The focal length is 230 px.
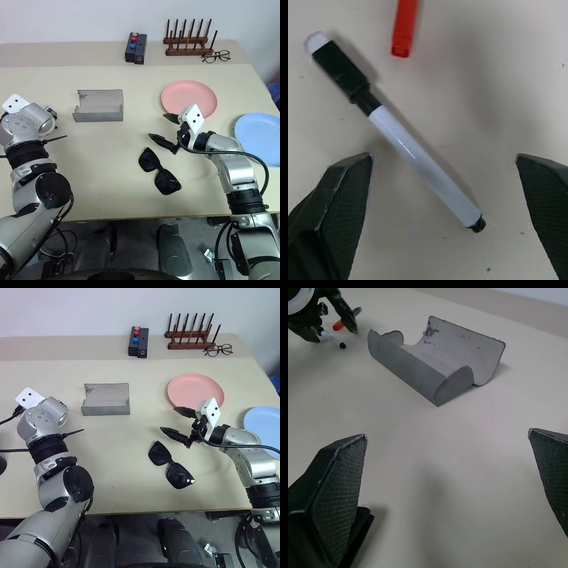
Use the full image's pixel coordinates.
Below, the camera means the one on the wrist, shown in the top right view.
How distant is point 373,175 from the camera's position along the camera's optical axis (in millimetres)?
114

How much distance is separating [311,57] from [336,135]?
1.68 inches

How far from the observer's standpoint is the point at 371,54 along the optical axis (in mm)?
122

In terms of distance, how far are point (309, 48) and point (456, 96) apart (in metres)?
0.077

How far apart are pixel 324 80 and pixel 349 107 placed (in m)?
0.019

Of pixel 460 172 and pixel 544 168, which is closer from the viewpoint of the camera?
pixel 544 168

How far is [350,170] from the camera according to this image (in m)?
0.075

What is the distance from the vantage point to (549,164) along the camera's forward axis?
81 mm

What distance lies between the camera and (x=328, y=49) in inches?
4.19

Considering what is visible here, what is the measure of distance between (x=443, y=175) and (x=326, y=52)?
81mm

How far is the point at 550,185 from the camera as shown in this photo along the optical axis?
76 mm

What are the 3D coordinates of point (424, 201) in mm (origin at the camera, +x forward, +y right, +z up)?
(118, -2, -32)

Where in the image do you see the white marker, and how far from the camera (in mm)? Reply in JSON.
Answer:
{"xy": [413, 154], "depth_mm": 110}

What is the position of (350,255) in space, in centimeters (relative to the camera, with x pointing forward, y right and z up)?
(7.1, -2.4, -3.6)

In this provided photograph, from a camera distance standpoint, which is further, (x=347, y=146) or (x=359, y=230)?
(x=347, y=146)

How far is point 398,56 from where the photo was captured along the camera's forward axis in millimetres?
119

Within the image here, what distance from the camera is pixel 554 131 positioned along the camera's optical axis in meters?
0.130
